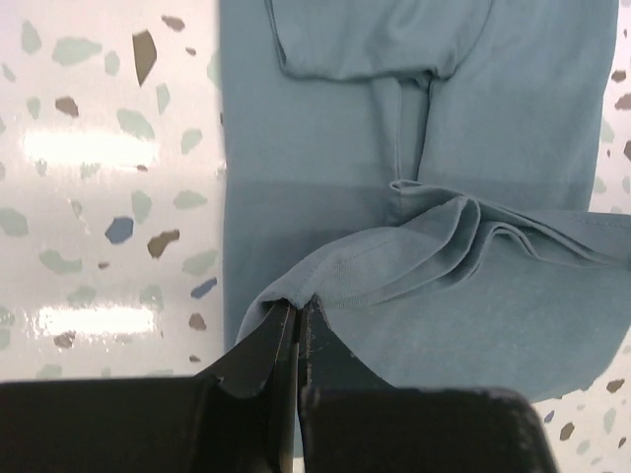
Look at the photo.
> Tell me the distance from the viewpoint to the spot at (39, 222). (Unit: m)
0.191 m
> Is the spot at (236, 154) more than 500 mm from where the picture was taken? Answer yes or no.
no
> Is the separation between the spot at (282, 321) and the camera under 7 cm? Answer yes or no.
no
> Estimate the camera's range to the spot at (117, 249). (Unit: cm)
20.2 cm
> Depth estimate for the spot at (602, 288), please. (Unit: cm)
22.0 cm
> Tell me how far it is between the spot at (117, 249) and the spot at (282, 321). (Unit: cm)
13.4 cm
